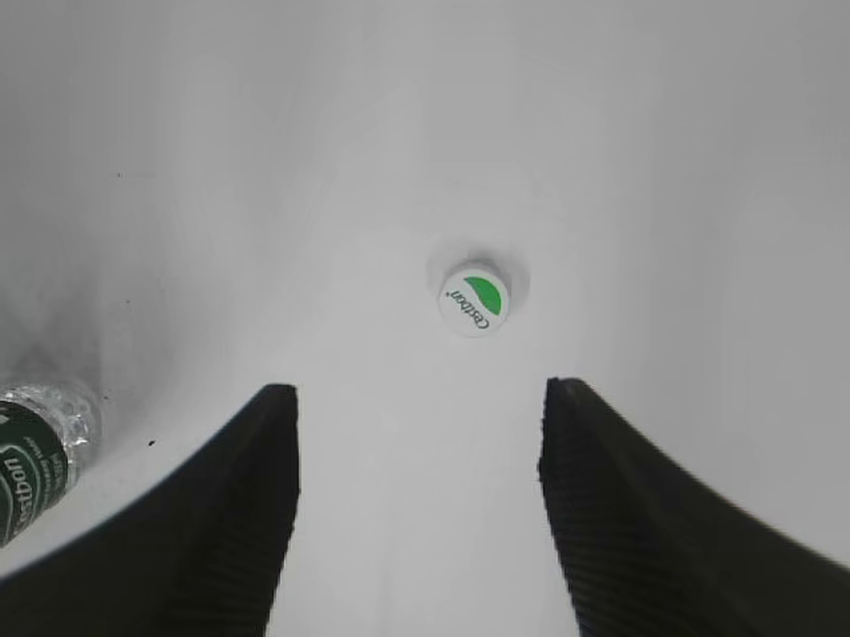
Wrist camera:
Give the lateral move that would center the gripper on the cap @ (474, 300). Report lengths in inches.
Answer: Probably 1.0 inches right.
Approach-axis distance from fingertips to the cap @ (474, 300), please. Report lengths in inches.
Answer: Something like 6.1 inches.
